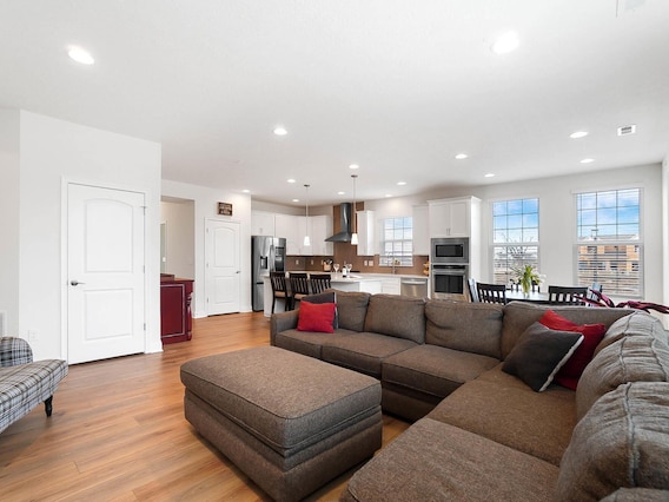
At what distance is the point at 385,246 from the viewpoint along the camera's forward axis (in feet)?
27.2

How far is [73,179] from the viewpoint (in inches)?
148

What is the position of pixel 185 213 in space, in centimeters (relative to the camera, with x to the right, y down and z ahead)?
(-306, -76, 699)

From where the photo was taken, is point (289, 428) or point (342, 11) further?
point (342, 11)

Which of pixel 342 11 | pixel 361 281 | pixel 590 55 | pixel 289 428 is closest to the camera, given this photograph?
pixel 289 428

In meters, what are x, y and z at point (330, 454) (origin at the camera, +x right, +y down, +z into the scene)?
(-0.02, 1.06, 1.78)

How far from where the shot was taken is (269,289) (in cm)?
641

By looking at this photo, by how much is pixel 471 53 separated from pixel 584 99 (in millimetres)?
1455

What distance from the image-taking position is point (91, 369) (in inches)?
145

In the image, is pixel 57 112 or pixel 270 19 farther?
pixel 57 112

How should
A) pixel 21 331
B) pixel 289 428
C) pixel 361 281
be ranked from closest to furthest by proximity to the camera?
pixel 289 428 < pixel 21 331 < pixel 361 281

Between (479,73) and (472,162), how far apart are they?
260 cm

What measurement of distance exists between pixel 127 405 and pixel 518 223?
6447 mm

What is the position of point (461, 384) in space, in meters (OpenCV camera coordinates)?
(0.81, 0.86, 2.20)

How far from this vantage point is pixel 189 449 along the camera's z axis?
2204mm

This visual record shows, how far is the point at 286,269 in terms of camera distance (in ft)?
30.0

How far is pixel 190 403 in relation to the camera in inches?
93.4

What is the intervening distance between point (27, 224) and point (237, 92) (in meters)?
2.59

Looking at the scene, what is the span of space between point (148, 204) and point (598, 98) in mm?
4946

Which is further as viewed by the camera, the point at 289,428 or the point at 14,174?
the point at 14,174

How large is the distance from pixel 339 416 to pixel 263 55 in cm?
241

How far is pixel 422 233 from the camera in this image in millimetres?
7357

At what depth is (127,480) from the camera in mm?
1900
